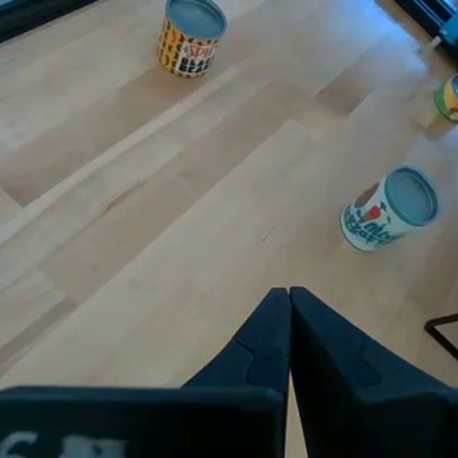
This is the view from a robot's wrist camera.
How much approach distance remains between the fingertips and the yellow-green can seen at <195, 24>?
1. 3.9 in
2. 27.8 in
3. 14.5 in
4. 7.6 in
3
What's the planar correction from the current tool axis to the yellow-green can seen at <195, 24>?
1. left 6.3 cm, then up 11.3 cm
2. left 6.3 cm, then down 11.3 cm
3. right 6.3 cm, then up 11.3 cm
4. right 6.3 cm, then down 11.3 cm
1
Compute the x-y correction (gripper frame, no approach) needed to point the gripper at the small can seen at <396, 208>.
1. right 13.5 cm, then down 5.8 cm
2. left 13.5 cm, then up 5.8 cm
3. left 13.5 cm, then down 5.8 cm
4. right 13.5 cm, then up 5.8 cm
1
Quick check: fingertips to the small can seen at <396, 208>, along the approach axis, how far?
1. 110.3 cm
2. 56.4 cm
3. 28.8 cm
3
